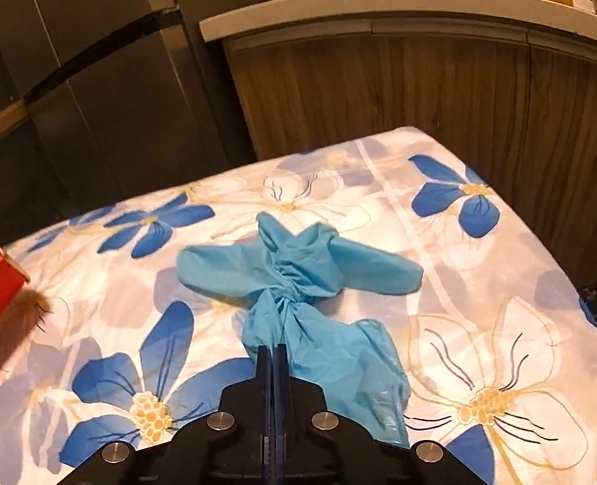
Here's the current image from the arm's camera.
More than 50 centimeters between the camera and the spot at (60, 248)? No.
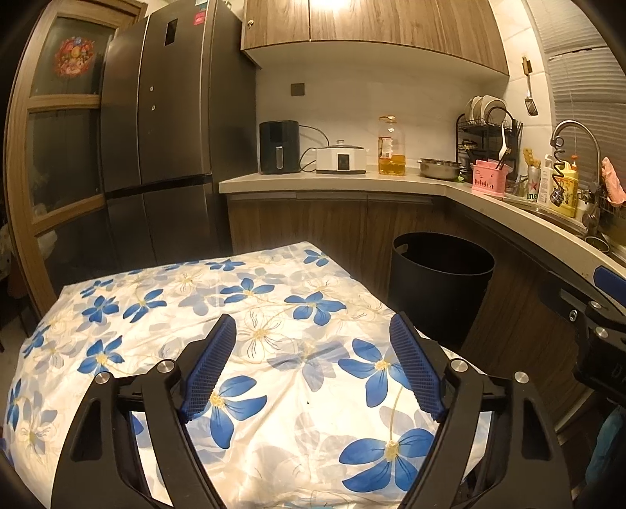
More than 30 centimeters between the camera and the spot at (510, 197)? Yes.
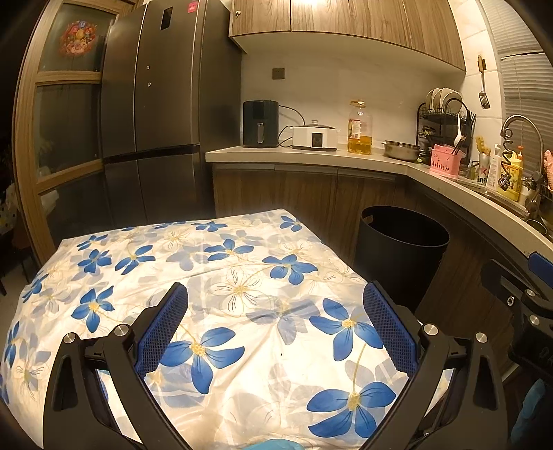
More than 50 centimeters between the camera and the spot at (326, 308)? No.
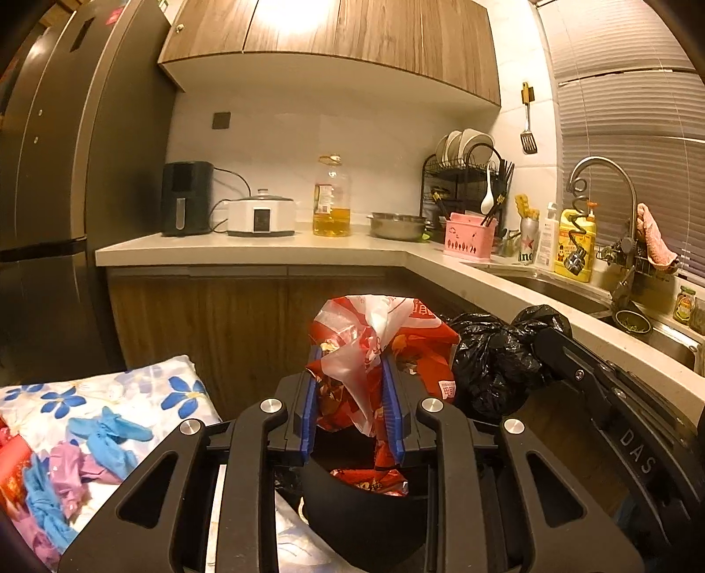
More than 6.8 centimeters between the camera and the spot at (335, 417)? Yes.
